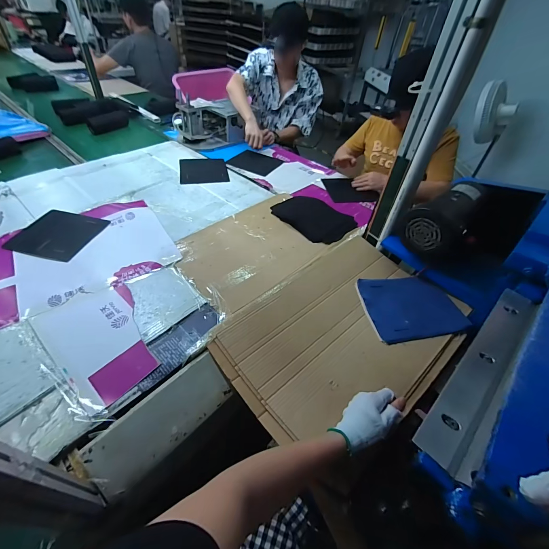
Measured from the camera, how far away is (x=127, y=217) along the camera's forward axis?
36.69 inches

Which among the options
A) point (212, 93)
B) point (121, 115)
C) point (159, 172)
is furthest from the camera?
point (212, 93)

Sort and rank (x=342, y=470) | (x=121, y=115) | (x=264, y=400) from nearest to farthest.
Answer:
(x=342, y=470), (x=264, y=400), (x=121, y=115)

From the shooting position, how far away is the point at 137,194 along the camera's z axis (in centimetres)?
104.9

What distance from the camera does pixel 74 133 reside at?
1516 mm

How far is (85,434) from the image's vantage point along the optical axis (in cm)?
50.0

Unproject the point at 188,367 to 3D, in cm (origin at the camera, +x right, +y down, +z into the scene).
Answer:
(-17.8, 19.1, 59.0)

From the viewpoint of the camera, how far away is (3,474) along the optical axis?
262mm

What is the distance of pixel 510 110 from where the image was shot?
6.020 feet

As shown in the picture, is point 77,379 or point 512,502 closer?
point 512,502

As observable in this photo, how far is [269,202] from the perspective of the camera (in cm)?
105.6

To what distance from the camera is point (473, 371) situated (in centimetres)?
43.0

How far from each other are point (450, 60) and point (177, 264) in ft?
2.520

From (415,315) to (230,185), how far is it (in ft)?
2.648

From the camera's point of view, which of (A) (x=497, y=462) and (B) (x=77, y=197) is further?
(B) (x=77, y=197)

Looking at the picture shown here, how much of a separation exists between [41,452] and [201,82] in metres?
2.198

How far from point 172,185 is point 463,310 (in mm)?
1041

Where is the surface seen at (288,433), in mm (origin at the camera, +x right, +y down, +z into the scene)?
(23, 283, 517)

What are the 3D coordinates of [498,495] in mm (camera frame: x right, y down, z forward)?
(198, 195, 266)

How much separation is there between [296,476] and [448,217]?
0.676 m

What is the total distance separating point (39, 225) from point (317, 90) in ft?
4.782

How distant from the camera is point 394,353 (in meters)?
0.640

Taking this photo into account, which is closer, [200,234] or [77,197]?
[200,234]
